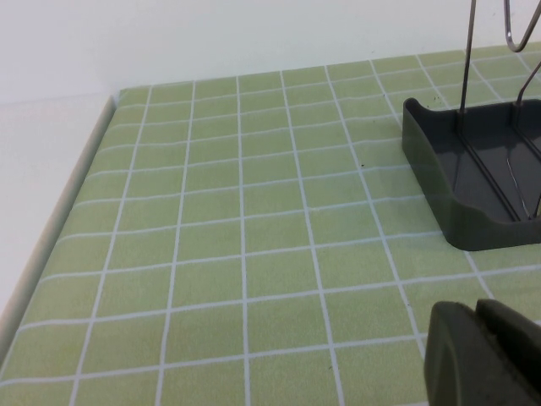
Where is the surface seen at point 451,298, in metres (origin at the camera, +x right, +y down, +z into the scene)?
(0.113, 0.054, 0.315)

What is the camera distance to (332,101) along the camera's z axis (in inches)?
20.63

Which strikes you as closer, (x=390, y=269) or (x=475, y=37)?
(x=390, y=269)

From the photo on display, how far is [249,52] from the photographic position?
0.58 m

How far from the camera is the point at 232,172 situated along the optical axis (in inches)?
17.61

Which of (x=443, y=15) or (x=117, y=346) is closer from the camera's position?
(x=117, y=346)

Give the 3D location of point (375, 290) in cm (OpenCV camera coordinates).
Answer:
(6.9, 5.1, 32.6)

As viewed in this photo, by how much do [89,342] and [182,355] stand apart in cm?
6.3

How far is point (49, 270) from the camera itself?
37.6cm

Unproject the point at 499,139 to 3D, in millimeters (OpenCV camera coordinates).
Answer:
(197, -60, 438)

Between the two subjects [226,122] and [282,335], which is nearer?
[282,335]

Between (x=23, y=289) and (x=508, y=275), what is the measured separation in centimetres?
32.8

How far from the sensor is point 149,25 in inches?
21.93

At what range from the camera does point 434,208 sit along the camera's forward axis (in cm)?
37.4

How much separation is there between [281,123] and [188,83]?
0.507ft

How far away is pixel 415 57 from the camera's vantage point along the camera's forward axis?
58.1 centimetres

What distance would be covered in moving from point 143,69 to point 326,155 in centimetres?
26.4

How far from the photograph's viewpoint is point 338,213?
0.39 metres

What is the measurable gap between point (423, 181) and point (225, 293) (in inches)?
6.88

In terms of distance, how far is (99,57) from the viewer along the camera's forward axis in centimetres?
57.7

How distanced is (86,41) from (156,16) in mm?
84
